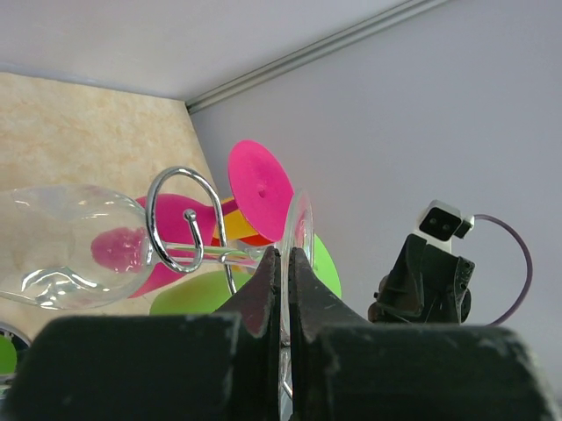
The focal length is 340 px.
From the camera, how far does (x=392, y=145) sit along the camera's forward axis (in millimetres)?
817

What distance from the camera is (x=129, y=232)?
0.618 feet

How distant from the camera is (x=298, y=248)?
142mm

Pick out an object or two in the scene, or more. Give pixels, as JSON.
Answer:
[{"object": "wine glass", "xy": [61, 246]}]

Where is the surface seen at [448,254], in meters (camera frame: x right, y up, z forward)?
(0.205, -0.055, 0.429)

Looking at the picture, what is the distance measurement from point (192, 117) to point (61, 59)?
44.5 centimetres

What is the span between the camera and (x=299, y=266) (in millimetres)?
118

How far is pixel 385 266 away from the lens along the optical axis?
0.882 metres

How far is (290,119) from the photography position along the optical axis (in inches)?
34.27

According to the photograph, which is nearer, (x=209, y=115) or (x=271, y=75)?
(x=271, y=75)

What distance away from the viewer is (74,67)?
0.523 metres

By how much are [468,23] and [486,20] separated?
0.034 meters

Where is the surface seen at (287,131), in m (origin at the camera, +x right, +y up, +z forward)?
(0.005, 0.204, 0.878)

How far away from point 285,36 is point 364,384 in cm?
78.5

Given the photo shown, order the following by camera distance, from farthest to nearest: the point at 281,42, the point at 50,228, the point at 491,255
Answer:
1. the point at 491,255
2. the point at 281,42
3. the point at 50,228

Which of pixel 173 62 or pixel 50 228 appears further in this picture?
pixel 173 62

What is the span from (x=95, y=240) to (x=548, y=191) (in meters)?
0.883

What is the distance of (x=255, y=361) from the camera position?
4.9cm
